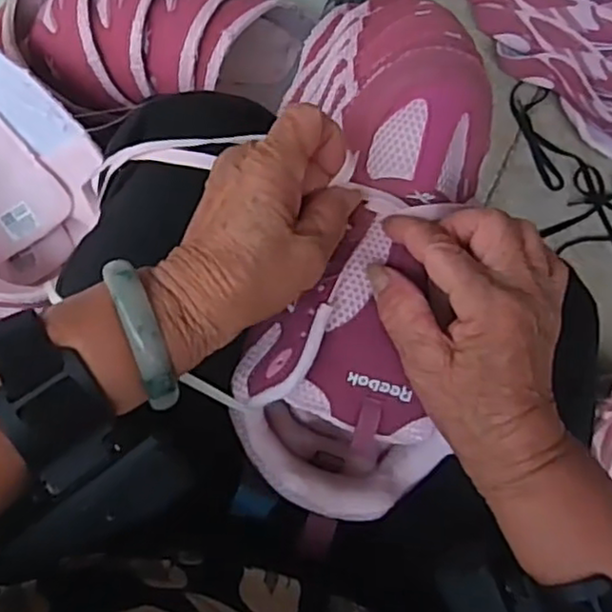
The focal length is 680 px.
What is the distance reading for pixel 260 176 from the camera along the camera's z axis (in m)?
0.29

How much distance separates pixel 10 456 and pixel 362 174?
212 mm

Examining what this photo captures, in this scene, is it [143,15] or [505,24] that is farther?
[505,24]

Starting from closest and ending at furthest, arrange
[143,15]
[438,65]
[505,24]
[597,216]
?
1. [438,65]
2. [143,15]
3. [505,24]
4. [597,216]

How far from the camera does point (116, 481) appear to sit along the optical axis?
28.6 cm

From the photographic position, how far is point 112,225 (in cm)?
38.3

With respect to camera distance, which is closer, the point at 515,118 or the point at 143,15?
the point at 143,15

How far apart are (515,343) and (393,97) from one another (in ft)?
0.49

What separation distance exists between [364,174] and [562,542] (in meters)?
0.19

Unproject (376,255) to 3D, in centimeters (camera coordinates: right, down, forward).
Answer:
(3.6, -2.7, 34.5)

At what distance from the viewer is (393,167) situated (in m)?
0.35

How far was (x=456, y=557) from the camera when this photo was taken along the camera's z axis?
0.33 metres

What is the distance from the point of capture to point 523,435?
30.4 cm

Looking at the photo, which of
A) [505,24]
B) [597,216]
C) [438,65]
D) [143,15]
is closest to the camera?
[438,65]

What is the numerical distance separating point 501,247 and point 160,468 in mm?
177

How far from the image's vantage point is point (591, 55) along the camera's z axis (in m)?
0.70

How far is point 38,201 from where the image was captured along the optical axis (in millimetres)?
556

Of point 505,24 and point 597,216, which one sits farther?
point 597,216

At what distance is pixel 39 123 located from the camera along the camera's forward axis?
533 millimetres

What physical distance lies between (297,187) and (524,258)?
11.4 centimetres

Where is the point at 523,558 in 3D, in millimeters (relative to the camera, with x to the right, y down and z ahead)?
(91, 104, 307)

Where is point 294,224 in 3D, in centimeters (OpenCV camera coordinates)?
(-0.5, -3.7, 29.7)

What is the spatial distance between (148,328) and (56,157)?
0.34 meters
